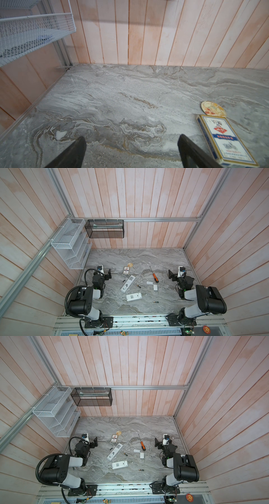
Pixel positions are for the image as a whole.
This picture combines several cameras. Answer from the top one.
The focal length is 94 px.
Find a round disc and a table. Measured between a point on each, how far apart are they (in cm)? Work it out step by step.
Round disc: pixel (213, 108), depth ≈ 25.7 cm
Table: pixel (116, 94), depth ≈ 29.1 cm
Offset in the image plane ≈ 27.2 cm
Depth offset = 29.1 - 25.7 = 3.4 cm
Straight-line distance = √(offset in the image plane² + depth offset²) = √(27.2² + 3.4²) = 27.4 cm
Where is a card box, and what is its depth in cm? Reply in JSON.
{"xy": [223, 140], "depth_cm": 18.4}
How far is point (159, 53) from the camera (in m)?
0.452
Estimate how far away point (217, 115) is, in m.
0.241
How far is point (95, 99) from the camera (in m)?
0.272
